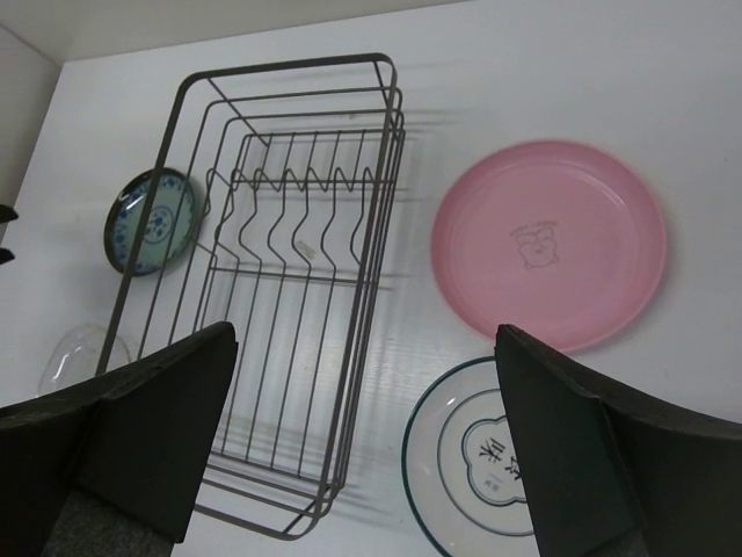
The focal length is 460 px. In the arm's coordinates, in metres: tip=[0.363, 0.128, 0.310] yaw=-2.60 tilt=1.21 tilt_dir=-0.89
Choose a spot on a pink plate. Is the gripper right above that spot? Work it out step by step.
Pink plate: at (548, 244)
Going straight down, the gripper lands at: (489, 389)
Offset right in the image ≈ 0.063 m
Offset up in the image ≈ 0.129 m
Image right, in the arm's axes = (cos(yaw), sin(yaw)) = (cos(-2.60), sin(-2.60)) = (-0.857, -0.516)
Image up, in the arm's axes = (-sin(yaw), cos(yaw)) = (0.516, -0.857)
Move = offset right · image right + offset up · image up = 0.063 · (-0.857, -0.516) + 0.129 · (0.516, -0.857) = (0.013, -0.143) m
New position = tip + move = (0.363, 0.128) + (0.013, -0.143) = (0.376, -0.015) m
Distance to move = √(0.013² + (-0.143)²) = 0.144 m
Lined up (within 0.02 m)? 0.144 ≥ 0.02, so no
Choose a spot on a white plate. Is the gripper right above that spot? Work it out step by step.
White plate: at (477, 454)
Going straight down, the gripper lands at: (489, 389)
Offset right in the image ≈ -0.015 m
Offset up in the image ≈ -0.054 m
Image right, in the arm's axes = (cos(yaw), sin(yaw)) = (cos(-2.60), sin(-2.60)) = (-0.857, -0.516)
Image up, in the arm's axes = (-sin(yaw), cos(yaw)) = (0.516, -0.857)
Move = offset right · image right + offset up · image up = -0.015 · (-0.857, -0.516) + (-0.054) · (0.516, -0.857) = (-0.015, 0.054) m
New position = tip + move = (0.363, 0.128) + (-0.015, 0.054) = (0.348, 0.182) m
Distance to move = √((-0.015)² + 0.054²) = 0.056 m
Lined up (within 0.02 m)? 0.056 ≥ 0.02, so no
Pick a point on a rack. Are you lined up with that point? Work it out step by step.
Rack: at (284, 65)
Going straight down, the gripper lands at: (489, 389)
Offset right in the image ≈ -0.159 m
Offset up in the image ≈ 0.301 m
Image right, in the arm's axes = (cos(yaw), sin(yaw)) = (cos(-2.60), sin(-2.60)) = (-0.857, -0.516)
Image up, in the arm's axes = (-sin(yaw), cos(yaw)) = (0.516, -0.857)
Move = offset right · image right + offset up · image up = -0.159 · (-0.857, -0.516) + 0.301 · (0.516, -0.857) = (0.292, -0.176) m
New position = tip + move = (0.363, 0.128) + (0.292, -0.176) = (0.655, -0.048) m
Distance to move = √(0.292² + (-0.176)²) = 0.341 m
Lined up (within 0.02 m)? 0.341 ≥ 0.02, so no
